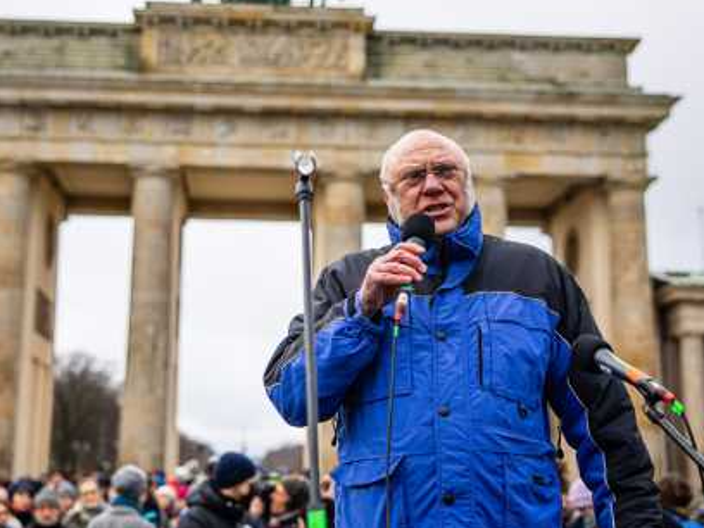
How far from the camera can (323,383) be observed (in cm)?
327

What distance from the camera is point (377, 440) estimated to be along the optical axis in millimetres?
3270

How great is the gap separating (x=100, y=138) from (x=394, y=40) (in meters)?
10.8

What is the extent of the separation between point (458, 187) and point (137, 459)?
3003cm

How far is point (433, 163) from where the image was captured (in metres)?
3.55

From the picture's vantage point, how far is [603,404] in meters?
3.47

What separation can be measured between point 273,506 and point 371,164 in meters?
24.9

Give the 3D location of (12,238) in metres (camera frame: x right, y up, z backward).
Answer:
(-11.13, 0.82, -33.37)

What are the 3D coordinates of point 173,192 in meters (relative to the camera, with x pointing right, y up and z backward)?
(-6.08, 2.44, -35.02)

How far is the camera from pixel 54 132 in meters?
34.0

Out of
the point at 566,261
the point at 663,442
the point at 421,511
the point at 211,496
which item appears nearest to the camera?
the point at 421,511

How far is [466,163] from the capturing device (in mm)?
3590

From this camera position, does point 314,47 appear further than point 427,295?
Yes

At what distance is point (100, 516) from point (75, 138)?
1071 inches

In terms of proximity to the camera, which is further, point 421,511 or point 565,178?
point 565,178

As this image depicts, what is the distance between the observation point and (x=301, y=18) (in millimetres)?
35299

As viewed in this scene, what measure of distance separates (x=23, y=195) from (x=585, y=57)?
20.0 meters

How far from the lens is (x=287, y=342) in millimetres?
3542

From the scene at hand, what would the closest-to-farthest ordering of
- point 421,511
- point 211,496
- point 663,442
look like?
point 421,511 → point 211,496 → point 663,442

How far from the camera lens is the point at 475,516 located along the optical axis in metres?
3.09

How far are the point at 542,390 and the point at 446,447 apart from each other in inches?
19.2

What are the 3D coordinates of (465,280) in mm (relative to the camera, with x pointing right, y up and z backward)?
(369, -53, -3458)

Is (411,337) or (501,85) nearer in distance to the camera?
(411,337)
